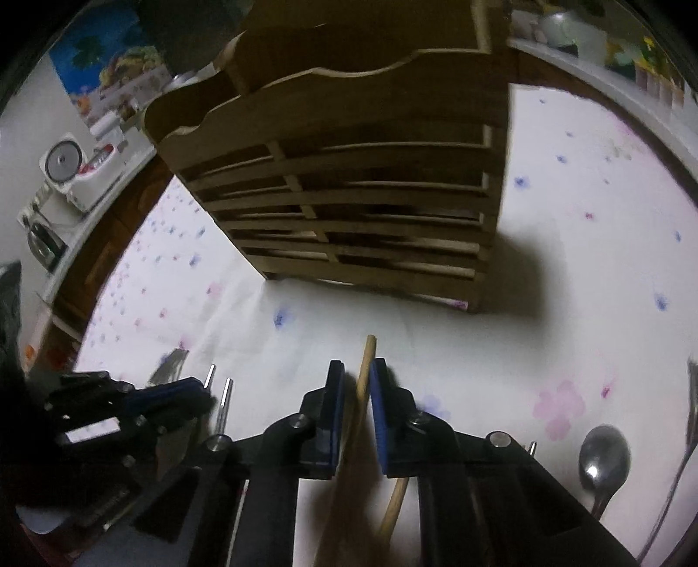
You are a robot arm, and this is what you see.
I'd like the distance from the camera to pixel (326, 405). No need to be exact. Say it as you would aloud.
eighty-six millimetres
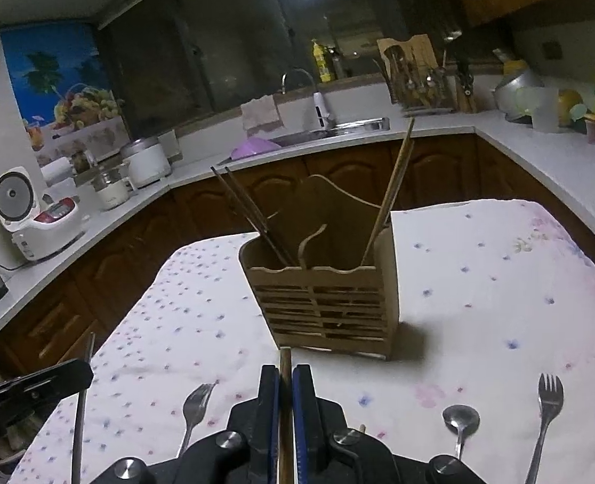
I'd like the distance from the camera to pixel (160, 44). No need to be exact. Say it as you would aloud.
one thousand eight hundred seventy-four millimetres
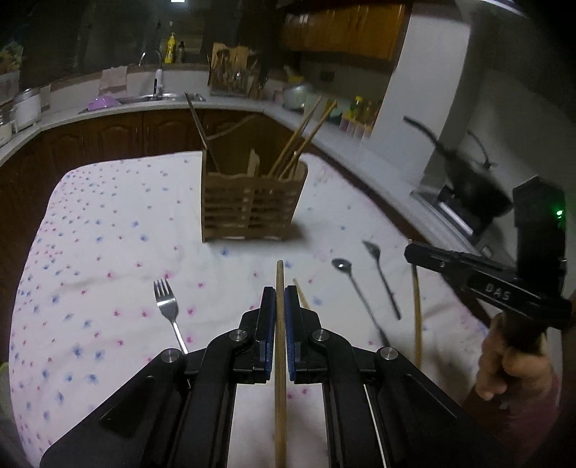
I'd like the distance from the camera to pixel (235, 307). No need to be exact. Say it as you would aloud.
two hundred sixty-two millimetres
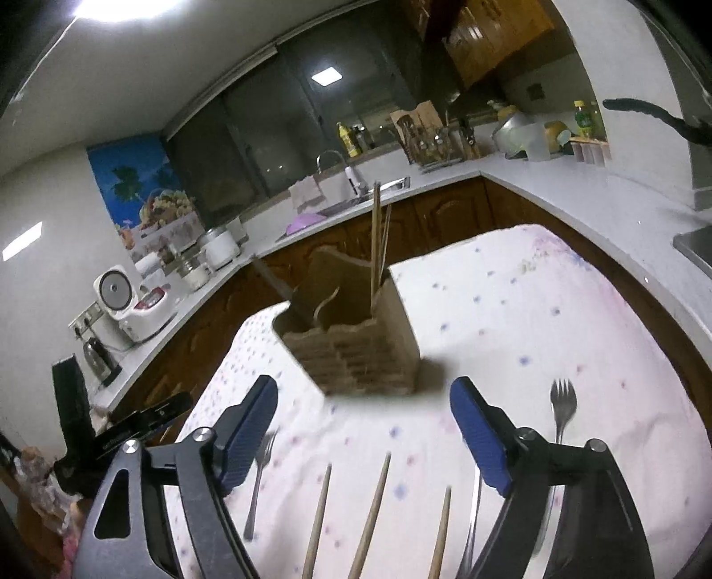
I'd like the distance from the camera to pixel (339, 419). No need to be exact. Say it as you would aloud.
three hundred thirty-two millimetres
